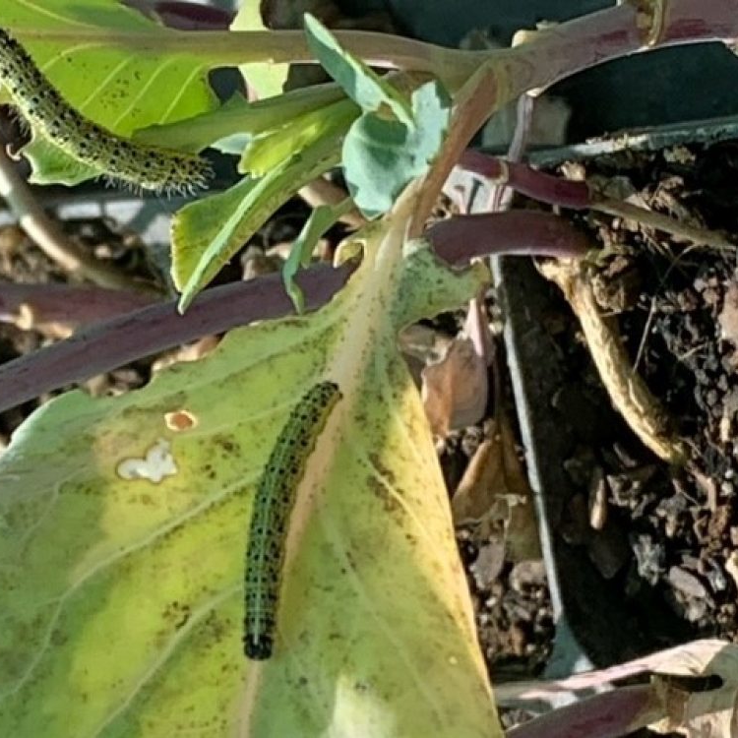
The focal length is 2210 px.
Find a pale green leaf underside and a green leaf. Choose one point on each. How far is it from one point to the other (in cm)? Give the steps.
Pale green leaf underside: at (240, 215), depth: about 29.9 cm
Green leaf: at (239, 119), depth: about 32.0 cm
Offset across the image: about 1.5 cm
Depth offset = 32.0 - 29.9 = 2.1 cm
Distance = sqrt(offset across the image^2 + depth offset^2) = sqrt(1.5^2 + 2.1^2) = 2.6 cm
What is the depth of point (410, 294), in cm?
30.2
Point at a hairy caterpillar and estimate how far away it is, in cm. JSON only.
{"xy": [278, 514], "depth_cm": 30.0}
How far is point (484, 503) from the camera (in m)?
0.41
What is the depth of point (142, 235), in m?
0.48
